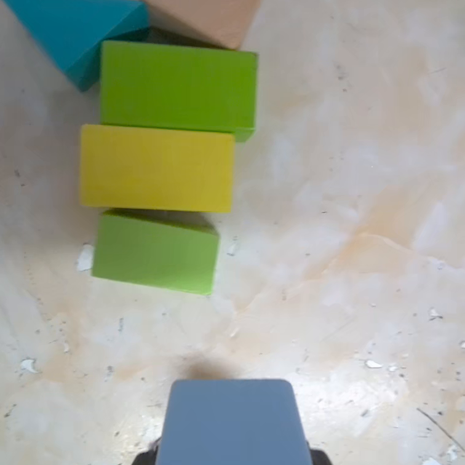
[INFO] the large green bar @ (x=153, y=252) len (cm): 5
